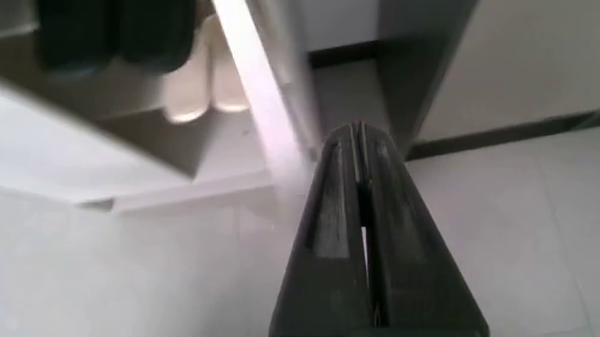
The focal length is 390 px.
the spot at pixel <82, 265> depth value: 104.2 cm
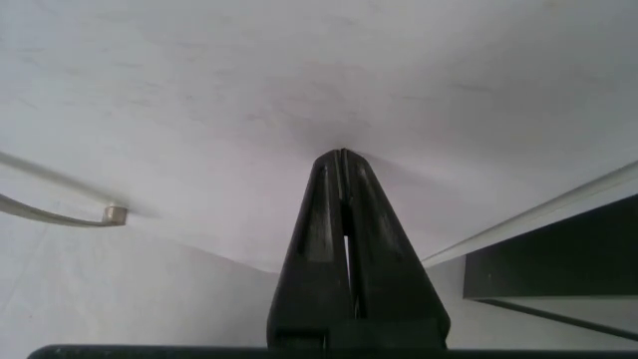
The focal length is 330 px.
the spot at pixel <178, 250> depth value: 89.3 cm
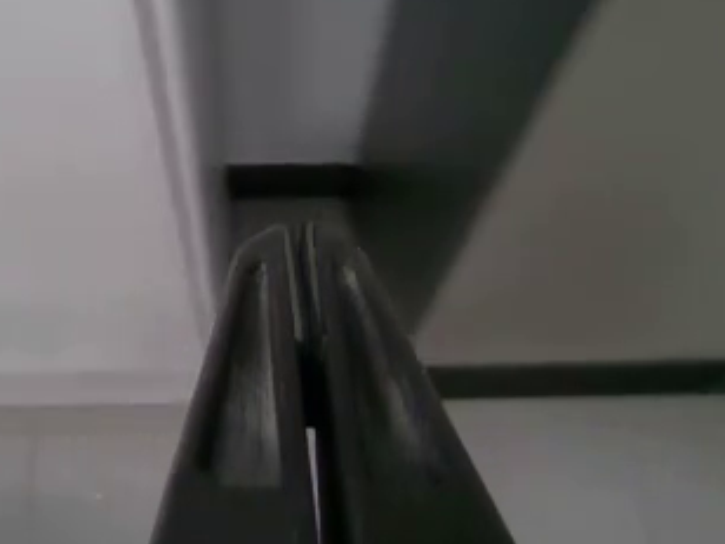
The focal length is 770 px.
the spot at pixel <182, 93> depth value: 44.7 cm
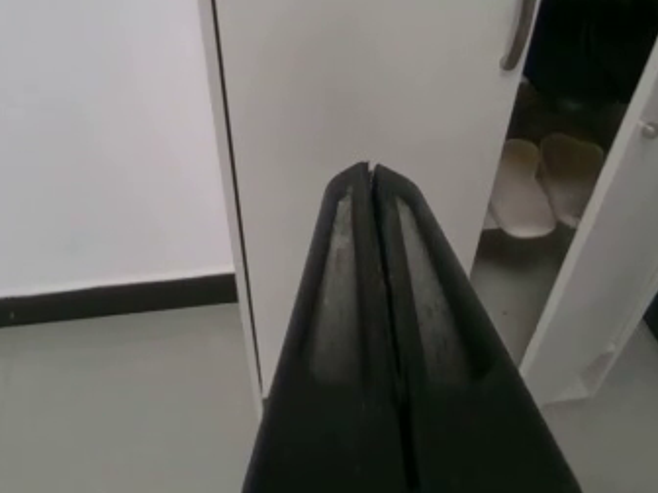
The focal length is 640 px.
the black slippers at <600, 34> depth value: 55.0 cm
